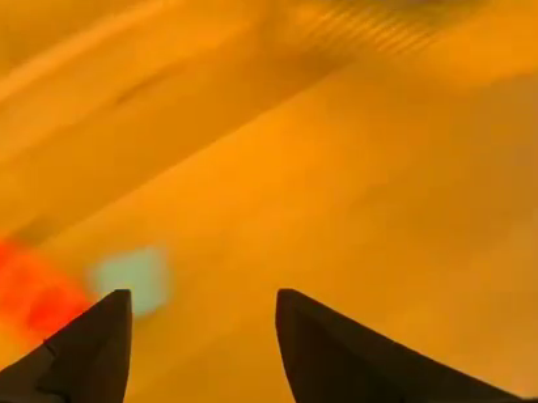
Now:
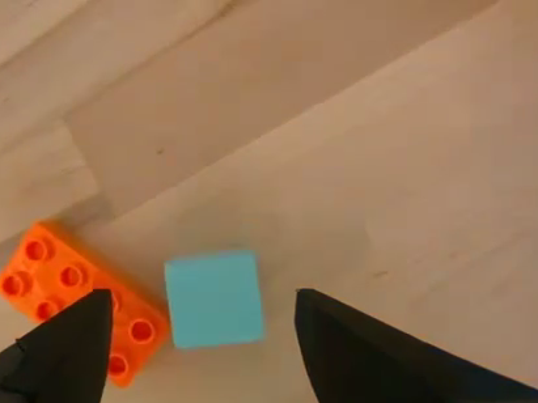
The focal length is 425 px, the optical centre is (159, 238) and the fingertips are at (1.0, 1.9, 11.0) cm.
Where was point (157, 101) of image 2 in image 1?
[80, 154]
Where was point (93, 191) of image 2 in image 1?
[34, 218]
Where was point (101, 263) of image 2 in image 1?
[43, 269]
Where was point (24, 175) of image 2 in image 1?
out of view
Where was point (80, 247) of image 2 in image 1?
[27, 258]
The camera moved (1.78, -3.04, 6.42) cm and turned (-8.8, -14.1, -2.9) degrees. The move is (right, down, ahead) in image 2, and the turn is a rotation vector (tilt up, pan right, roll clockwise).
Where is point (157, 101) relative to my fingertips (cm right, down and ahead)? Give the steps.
In image 1: (80, 154)
Lens distortion: small
With the camera's turn undone = (80, 154) rotated by (8.8, 14.1, 2.9) degrees = (191, 84)
Shift in x = 191 - 157 = 34 px
Pixels from centre = 191 - 159 = 32 px
Depth = (focal length · move right - pixels from centre · move ahead) / shift = (425 · 1.78 - 32 · 6.42) / 34 = (756.5 - 205.44) / 34 = 551.06 / 34 = 16.2 cm
Right of the camera = (x - centre x) · depth / focal length = (157 - 159) · 16.2 / 425 = -0.1 cm
Down from the camera = (y - centre y) · depth / focal length = (101 - 238) · 16.2 / 425 = -5.2 cm
From the fingertips = (right, down, depth) - fingertips = (-0.1, -5.2, 16.2) - (1.0, 1.9, 11.0) = (-1.1, -7.1, 5.2) cm
Between the fingers? no
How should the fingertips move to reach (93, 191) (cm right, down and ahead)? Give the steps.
In image 1: (34, 218)
Lens distortion: small
With the camera's turn undone = (34, 218) rotated by (8.8, 14.1, 2.9) degrees = (144, 150)
Shift in x = 144 - 93 = 51 px
Pixels from centre = 144 - 159 = -15 px
Depth = (focal length · move right - pixels from centre · move ahead) / shift = (425 · 1.78 - (-15) · 6.42) / 51 = (756.5 - (-96.3)) / 51 = 852.8 / 51 = 16.7 cm
Right of the camera = (x - centre x) · depth / focal length = (93 - 159) · 16.7 / 425 = -2.6 cm
Down from the camera = (y - centre y) · depth / focal length = (191 - 238) · 16.7 / 425 = -1.8 cm
From the fingertips = (right, down, depth) - fingertips = (-2.6, -1.8, 16.7) - (1.0, 1.9, 11.0) = (-3.6, -3.7, 5.7) cm
Between the fingers? no
